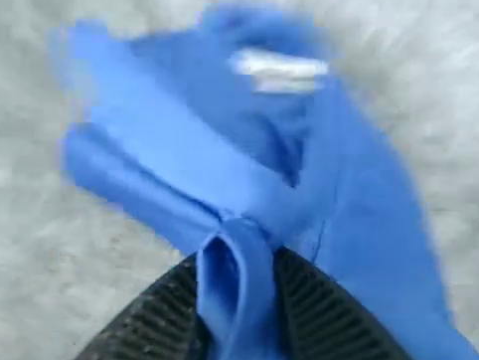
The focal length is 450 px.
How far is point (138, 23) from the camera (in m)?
0.169
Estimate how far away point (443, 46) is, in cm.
17.2
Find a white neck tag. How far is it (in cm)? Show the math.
Location: (280, 72)
Opposite edges: (232, 66), (315, 80)
Apparent size = sqrt((315 - 232)**2 + (80 - 66)**2) = 84 px
Actual size ~ 3.0 cm
Distance = focal length * actual size / apparent size = 450 * 3.0 / 84 = 16.1 cm
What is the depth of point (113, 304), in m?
0.207
